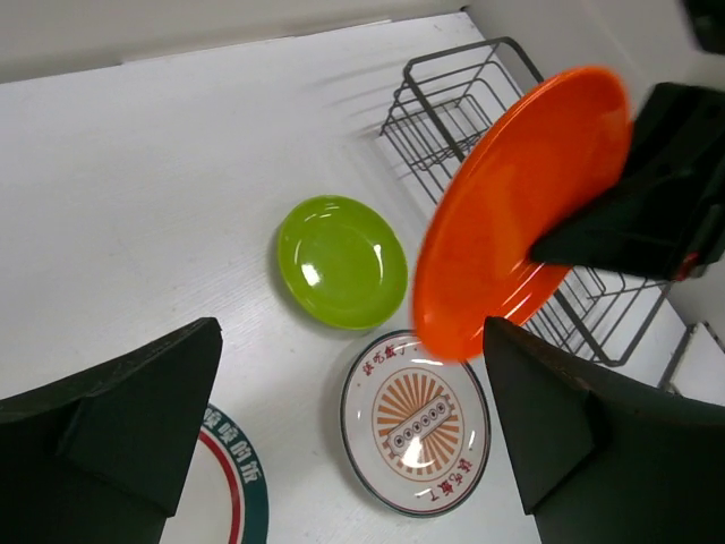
**In the direction the gripper is pointing, how far off is the lime green plate at pixel 341,257?**
236 mm

**How much farther forward along the tool axis is the orange plate at pixel 557,147 than the fingertips?**
92 mm

**how much further forward from the gripper tips to the rimmed plate at pixel 414,410**
98 mm

**Gripper aimed at the orange plate at pixel 557,147, within 50 mm?**
No

